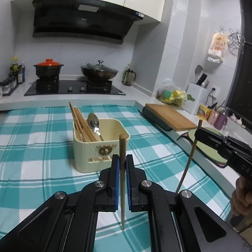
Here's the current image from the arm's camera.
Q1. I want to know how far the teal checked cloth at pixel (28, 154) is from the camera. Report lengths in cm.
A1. 35.1 centimeters

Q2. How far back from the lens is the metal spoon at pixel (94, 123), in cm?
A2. 41.2 centimeters

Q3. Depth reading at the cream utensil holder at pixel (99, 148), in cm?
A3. 33.8 centimeters

